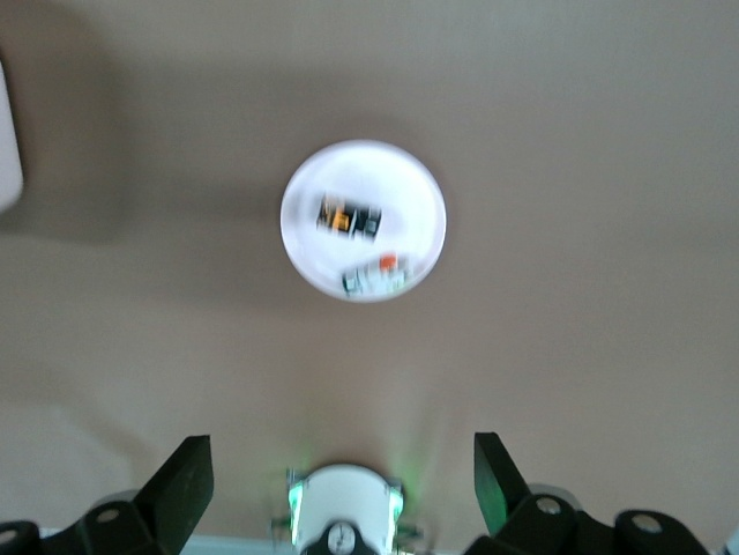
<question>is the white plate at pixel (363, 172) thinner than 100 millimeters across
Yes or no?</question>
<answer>no</answer>
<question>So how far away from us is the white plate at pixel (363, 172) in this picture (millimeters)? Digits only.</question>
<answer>484</answer>
